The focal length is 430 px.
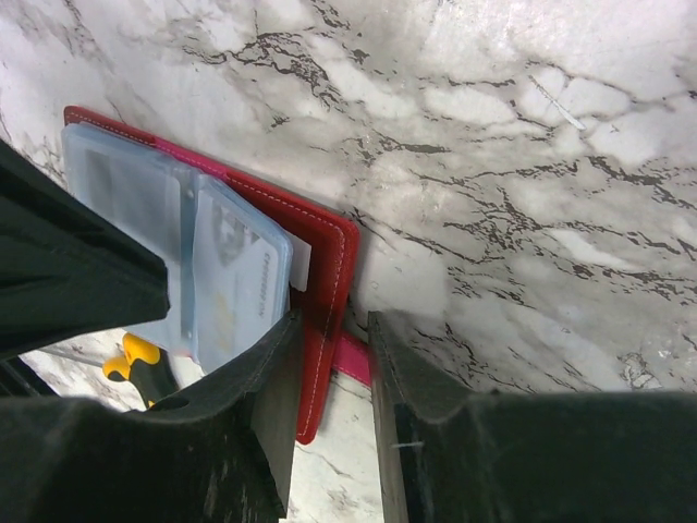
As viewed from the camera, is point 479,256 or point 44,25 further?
point 44,25

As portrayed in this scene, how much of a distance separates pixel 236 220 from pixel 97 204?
8.4 cm

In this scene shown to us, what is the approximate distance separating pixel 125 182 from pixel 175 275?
0.043 metres

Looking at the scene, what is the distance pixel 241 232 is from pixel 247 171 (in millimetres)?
26

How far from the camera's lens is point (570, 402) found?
3.3cm

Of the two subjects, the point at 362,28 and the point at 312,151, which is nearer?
the point at 362,28

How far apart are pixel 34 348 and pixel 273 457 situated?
9.9 centimetres

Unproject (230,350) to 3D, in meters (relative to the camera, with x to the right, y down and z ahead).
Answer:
(-0.050, 0.035, 0.176)

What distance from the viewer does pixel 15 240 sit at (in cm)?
11.8

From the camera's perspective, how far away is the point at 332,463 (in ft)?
0.629

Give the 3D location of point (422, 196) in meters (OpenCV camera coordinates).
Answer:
(0.021, -0.020, 0.128)

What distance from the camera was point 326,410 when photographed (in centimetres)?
18.1

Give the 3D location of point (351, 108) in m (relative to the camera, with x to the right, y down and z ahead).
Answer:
(0.000, -0.047, 0.129)

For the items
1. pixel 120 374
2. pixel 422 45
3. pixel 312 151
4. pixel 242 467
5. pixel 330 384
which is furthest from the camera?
pixel 120 374

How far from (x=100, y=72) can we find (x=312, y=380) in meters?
0.157

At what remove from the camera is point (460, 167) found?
0.391 feet

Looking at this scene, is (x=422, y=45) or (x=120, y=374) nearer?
(x=422, y=45)

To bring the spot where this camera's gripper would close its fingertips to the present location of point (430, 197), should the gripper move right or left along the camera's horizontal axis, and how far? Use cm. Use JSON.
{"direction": "right", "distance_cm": 2.9}

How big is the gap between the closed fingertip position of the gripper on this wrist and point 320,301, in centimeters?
0.9

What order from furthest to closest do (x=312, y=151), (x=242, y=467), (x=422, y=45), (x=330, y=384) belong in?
1. (x=330, y=384)
2. (x=312, y=151)
3. (x=422, y=45)
4. (x=242, y=467)

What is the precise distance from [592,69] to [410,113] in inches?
1.80

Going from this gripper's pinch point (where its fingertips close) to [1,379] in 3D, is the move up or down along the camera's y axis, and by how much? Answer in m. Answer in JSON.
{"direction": "down", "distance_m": 0.083}

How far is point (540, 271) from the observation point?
0.387ft

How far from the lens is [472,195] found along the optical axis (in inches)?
4.73

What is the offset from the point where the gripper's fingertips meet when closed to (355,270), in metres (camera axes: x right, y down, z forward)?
(0.007, -0.017, 0.000)

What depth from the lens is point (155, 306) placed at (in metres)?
0.152

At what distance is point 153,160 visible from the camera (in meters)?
0.167
